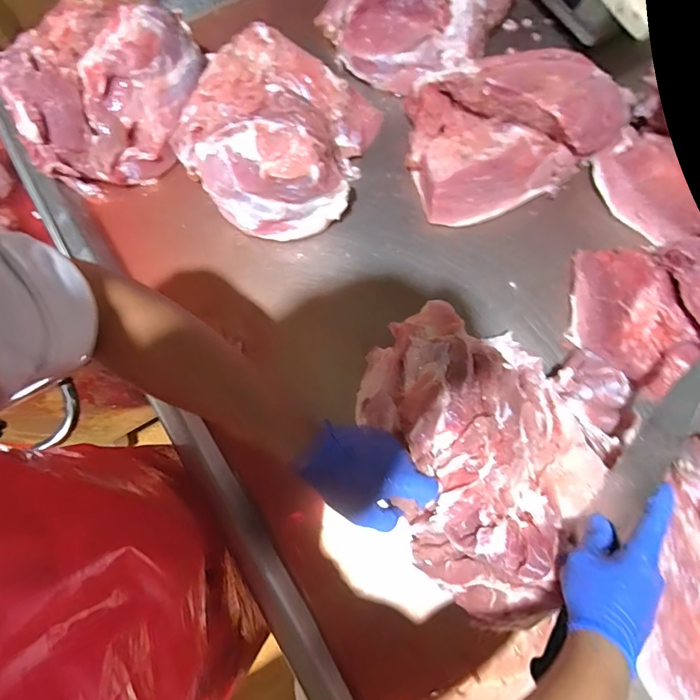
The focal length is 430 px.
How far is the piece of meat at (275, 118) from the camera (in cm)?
55.0
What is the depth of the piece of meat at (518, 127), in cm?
55.5
